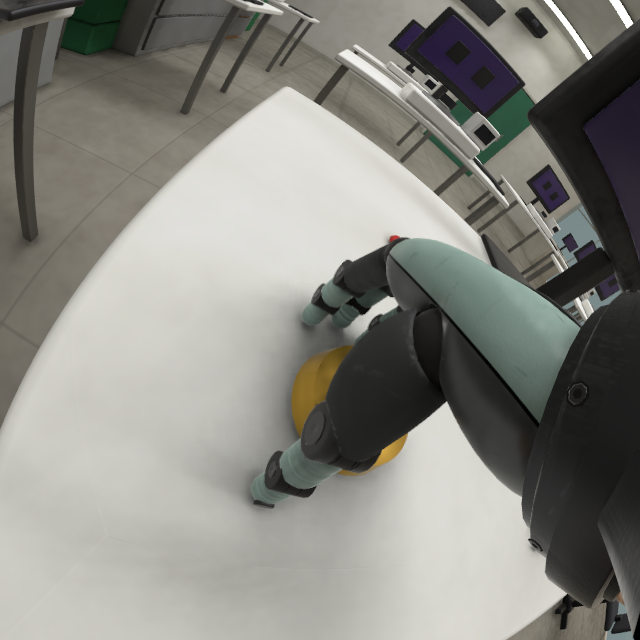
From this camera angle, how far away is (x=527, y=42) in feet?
11.433

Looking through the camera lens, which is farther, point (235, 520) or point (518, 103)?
point (518, 103)

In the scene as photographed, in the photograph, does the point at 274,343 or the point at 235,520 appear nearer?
the point at 235,520

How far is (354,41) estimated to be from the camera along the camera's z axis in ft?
14.242

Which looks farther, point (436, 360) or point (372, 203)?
point (372, 203)

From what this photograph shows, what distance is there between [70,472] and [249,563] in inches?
3.43

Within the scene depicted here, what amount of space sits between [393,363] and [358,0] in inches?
270.18

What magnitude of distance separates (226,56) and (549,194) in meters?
4.483

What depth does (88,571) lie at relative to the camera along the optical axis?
72mm

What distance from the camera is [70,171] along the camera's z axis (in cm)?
88.1

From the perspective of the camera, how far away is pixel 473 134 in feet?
4.449

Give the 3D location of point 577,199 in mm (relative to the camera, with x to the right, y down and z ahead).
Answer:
(6575, -3077, 5808)

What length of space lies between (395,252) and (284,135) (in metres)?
0.287

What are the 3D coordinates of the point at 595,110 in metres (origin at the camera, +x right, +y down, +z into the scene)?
(0.374, -0.284, 0.244)

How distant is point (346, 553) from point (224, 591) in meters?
0.069

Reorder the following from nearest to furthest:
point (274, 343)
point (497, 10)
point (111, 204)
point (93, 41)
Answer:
point (274, 343) → point (111, 204) → point (93, 41) → point (497, 10)

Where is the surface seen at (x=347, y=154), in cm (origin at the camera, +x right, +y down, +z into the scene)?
(3.8, -22.6, 39.2)

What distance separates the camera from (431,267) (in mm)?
87

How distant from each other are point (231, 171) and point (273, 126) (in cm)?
13.3

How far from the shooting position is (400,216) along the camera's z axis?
38.2 centimetres

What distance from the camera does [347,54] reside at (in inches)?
50.68

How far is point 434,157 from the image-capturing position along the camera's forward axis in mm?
4764

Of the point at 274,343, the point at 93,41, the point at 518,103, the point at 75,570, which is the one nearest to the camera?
the point at 75,570
